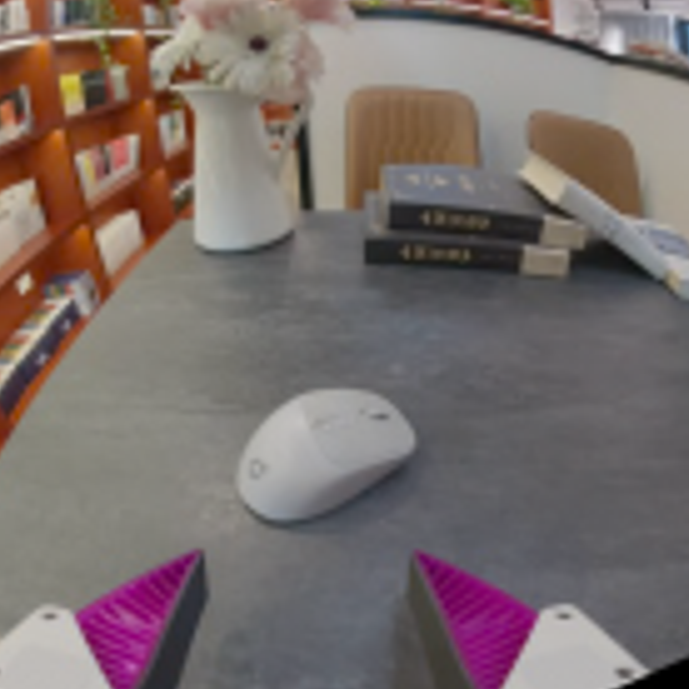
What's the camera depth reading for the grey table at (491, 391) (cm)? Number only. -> 30.7
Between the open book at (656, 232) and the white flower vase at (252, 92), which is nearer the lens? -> white flower vase
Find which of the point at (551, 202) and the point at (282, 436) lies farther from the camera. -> point at (551, 202)
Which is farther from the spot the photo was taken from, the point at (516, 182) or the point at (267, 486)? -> point at (516, 182)
